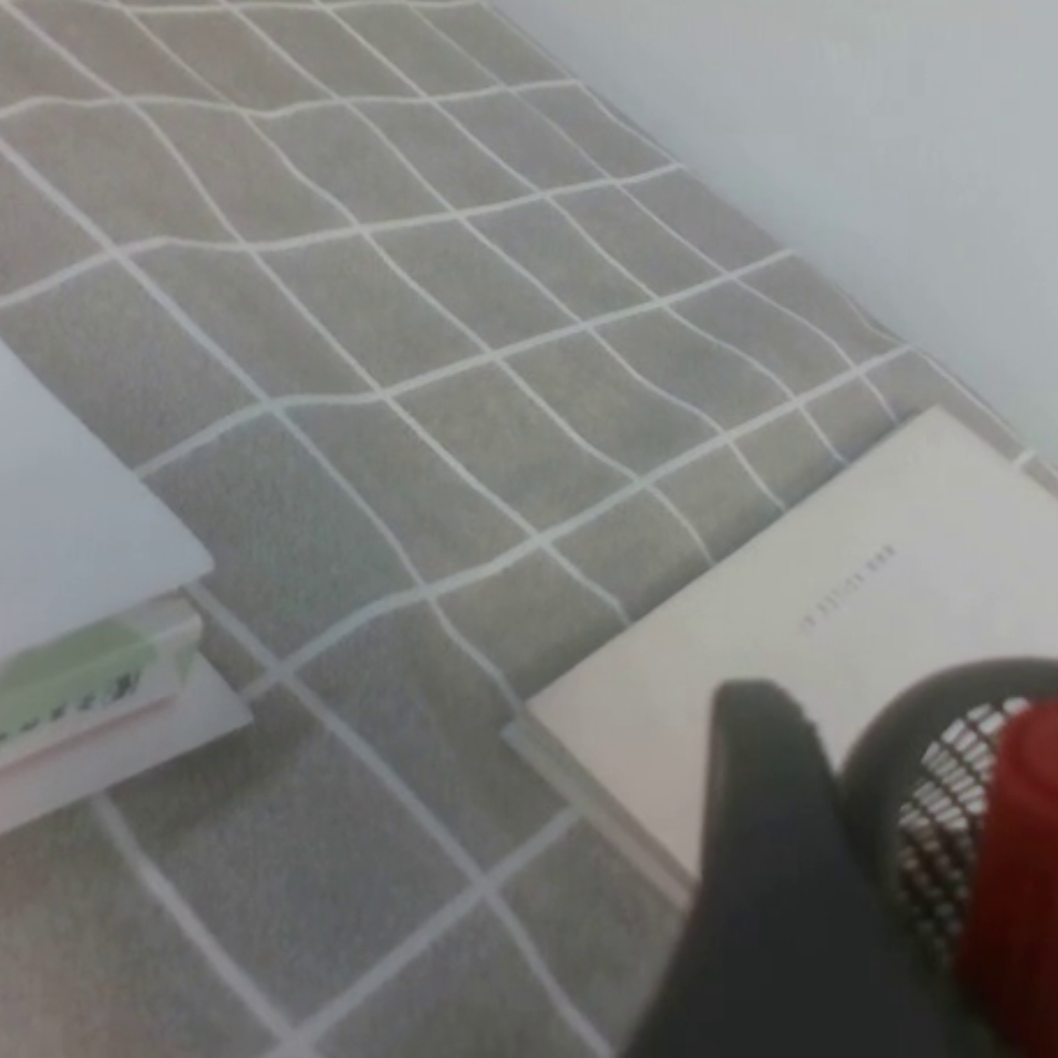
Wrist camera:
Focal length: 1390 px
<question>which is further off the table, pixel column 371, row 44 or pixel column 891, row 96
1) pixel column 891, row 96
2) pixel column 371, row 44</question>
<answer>1</answer>
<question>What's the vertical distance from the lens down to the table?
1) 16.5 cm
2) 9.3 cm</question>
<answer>1</answer>
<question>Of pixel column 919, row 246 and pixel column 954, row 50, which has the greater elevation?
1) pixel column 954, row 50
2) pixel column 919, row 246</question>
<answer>1</answer>
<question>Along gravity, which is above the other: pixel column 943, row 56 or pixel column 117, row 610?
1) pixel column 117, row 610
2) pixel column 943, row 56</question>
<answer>2</answer>
